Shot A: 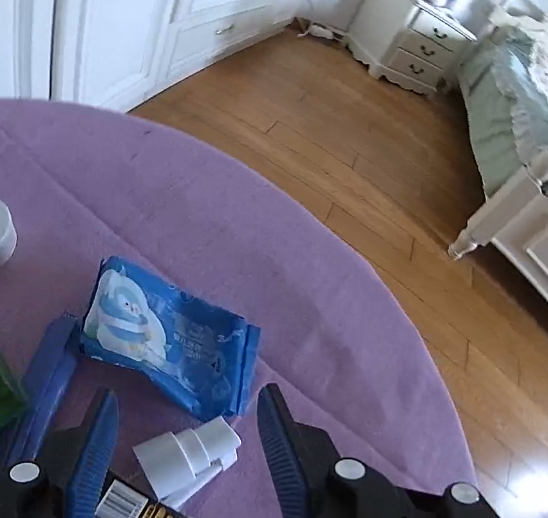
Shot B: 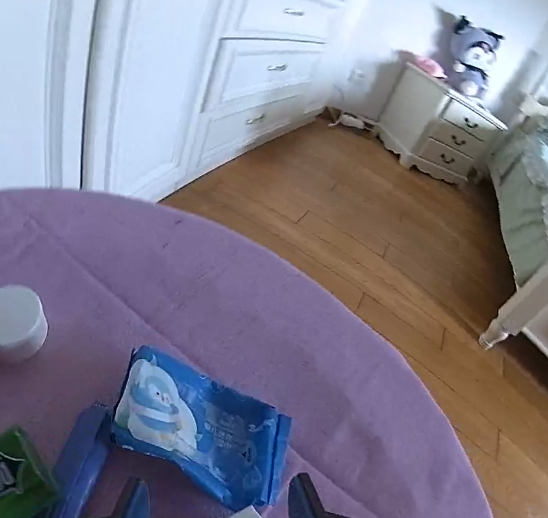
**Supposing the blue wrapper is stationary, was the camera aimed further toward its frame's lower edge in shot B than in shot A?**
no

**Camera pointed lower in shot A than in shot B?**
yes

